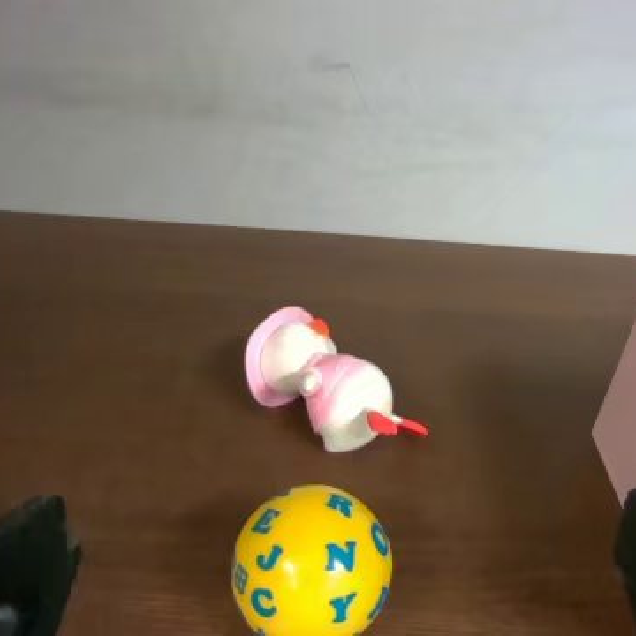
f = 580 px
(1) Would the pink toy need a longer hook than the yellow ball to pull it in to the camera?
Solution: yes
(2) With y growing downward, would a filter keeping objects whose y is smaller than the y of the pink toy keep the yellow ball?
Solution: no
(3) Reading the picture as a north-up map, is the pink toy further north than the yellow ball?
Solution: yes
